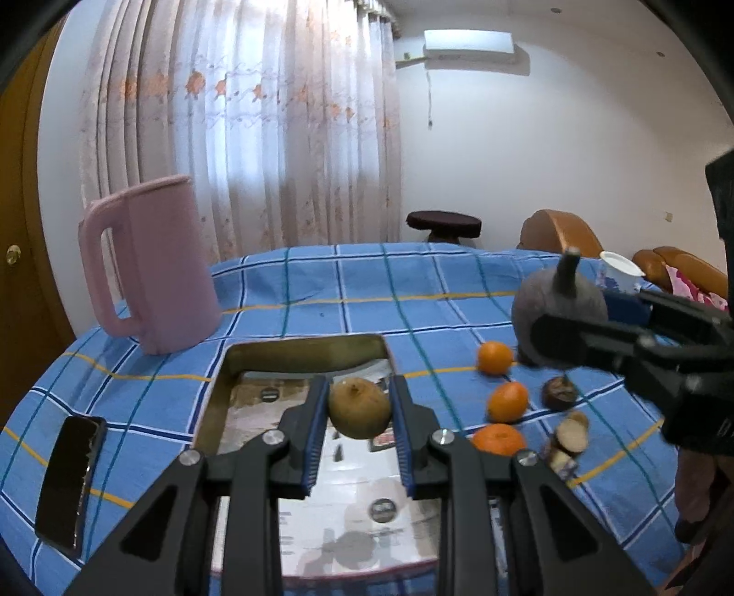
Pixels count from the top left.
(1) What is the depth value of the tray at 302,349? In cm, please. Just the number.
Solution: 25.8
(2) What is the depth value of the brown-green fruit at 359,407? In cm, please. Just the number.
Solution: 10.3
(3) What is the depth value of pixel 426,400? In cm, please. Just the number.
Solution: 24.1
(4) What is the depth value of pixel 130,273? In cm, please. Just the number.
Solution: 24.6
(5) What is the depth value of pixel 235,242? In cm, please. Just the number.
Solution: 109.5
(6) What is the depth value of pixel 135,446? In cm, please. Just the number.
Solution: 17.0
